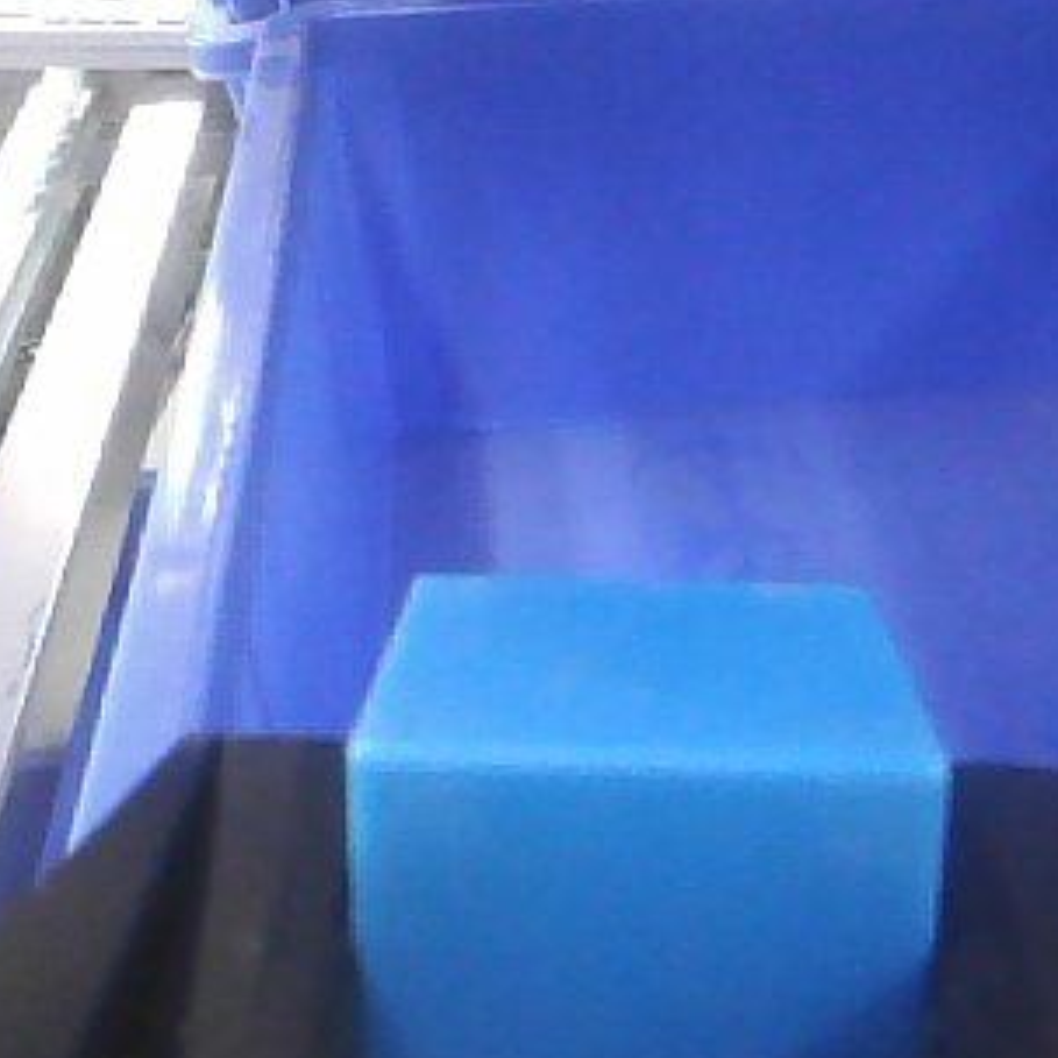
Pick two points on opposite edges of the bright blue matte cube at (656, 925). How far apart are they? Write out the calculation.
Physical size ≈ 3.4 cm
Endpoints: (354, 919), (934, 931)
Size in pixels = √((934 − 354)² + (931 − 919)²) = 580 px
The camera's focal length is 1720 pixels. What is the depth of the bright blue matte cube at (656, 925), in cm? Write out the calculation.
Distance from the camera = focal length × physical size ÷ size in pixels = 1720 × 3.4 ÷ 580 = 10.1 cm
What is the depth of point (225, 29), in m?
0.60
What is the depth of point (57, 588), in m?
0.56
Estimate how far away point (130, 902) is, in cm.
9.2
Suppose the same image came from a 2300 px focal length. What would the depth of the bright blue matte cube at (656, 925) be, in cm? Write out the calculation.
Distance from the camera = focal length × physical size ÷ size in pixels = 2300 × 3.4 ÷ 580 = 13.5 cm
